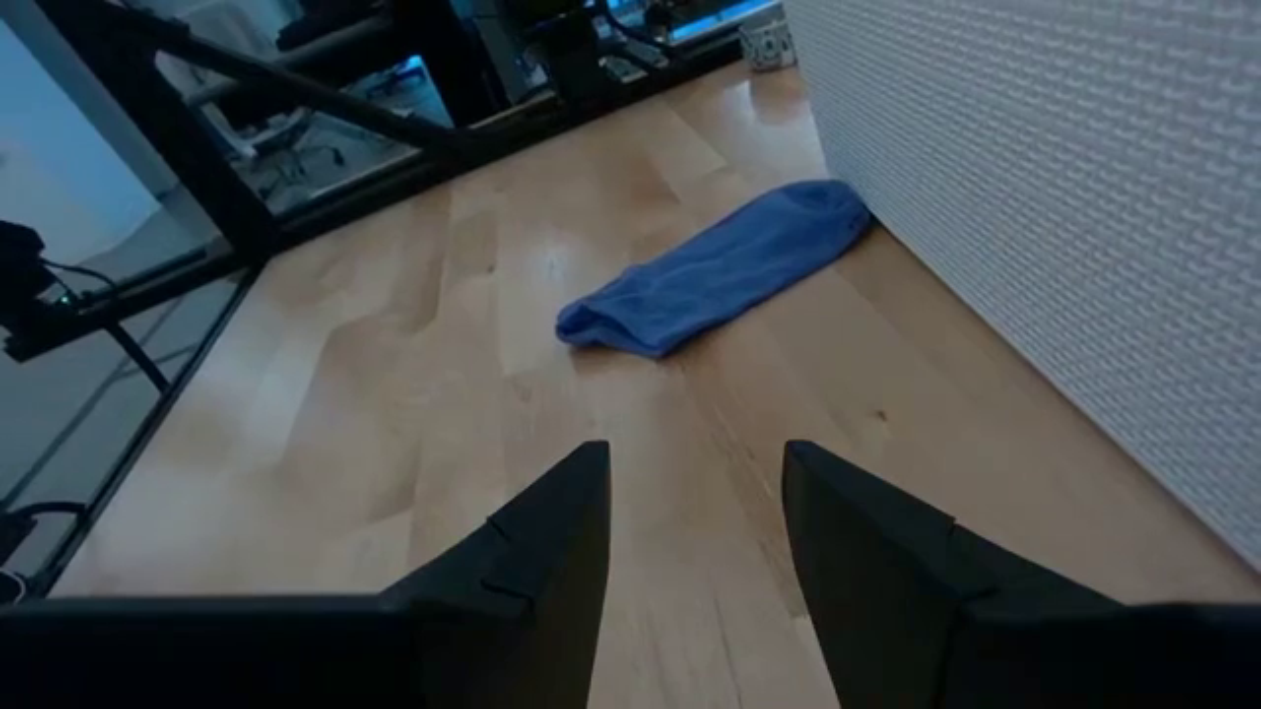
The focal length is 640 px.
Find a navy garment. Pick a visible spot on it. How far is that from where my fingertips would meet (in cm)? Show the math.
Where the fingertips would meet: at (697, 466), depth ≈ 10.9 cm
Navy garment: at (791, 233), depth ≈ 34.0 cm
Forward = object depth − fingertip depth = 34.0 − 10.9 = 23.1 cm
Right of the fingertips ≈ 7.2 cm
Down from the fingertips ≈ -8.5 cm
Straight-line distance = √(forward² + right² + down²) = √(23.1² + 7.2² + (-8.5)²) = 25.6 cm
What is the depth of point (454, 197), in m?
0.602
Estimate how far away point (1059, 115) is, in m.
0.163
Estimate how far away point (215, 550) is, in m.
0.305
